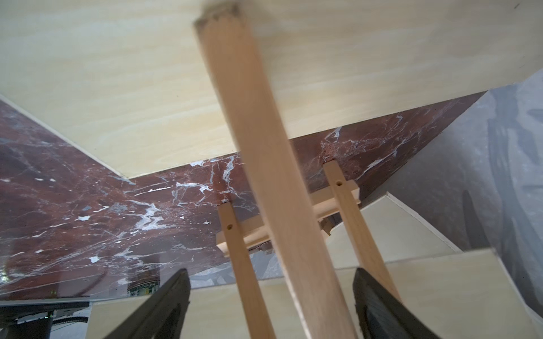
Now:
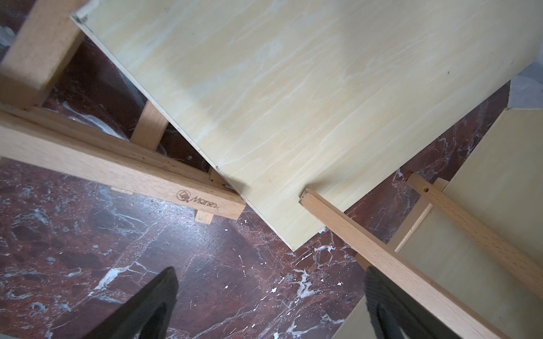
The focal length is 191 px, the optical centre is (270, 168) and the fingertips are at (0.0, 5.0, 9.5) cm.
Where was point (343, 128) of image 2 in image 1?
out of view
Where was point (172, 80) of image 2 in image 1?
out of view
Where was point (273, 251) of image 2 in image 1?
[74, 166]
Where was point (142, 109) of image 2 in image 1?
out of view
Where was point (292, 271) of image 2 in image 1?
[126, 201]
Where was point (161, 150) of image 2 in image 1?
out of view
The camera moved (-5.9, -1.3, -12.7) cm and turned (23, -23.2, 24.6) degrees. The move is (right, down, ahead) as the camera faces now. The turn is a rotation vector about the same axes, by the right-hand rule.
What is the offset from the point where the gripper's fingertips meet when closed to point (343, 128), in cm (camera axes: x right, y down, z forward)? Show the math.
In image 1: out of view, so can't triangulate
Depth ≈ 20.7 cm
Right of the camera ≈ 8.0 cm
Down from the camera ≈ -4.1 cm
Offset = (right, down, depth) - fingertips = (8.0, -4.1, 20.7) - (0.0, 5.0, 9.5) = (8.0, -9.1, 11.2) cm
Is that point where the fingertips would close? no
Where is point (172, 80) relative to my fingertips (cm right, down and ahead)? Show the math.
In image 1: out of view, so can't triangulate
Depth ≈ 13.1 cm
Right of the camera ≈ -6.7 cm
Down from the camera ≈ -5.7 cm
Offset = (right, down, depth) - fingertips = (-6.7, -5.7, 13.1) - (0.0, 5.0, 9.5) = (-6.7, -10.7, 3.6) cm
Is that point where the fingertips would close? no
